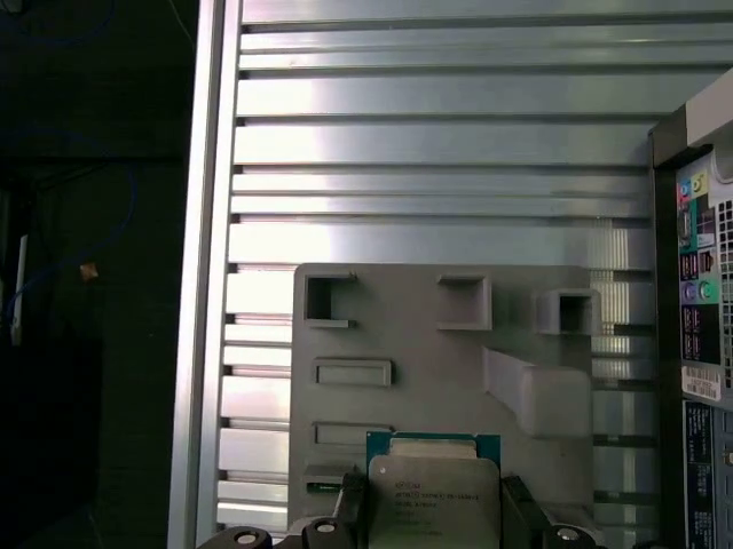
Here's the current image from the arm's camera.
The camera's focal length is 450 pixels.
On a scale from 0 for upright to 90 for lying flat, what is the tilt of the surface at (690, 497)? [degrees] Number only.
84
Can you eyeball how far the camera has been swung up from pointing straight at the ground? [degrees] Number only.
7
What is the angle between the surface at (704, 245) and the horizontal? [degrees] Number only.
89
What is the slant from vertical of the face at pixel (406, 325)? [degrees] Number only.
89
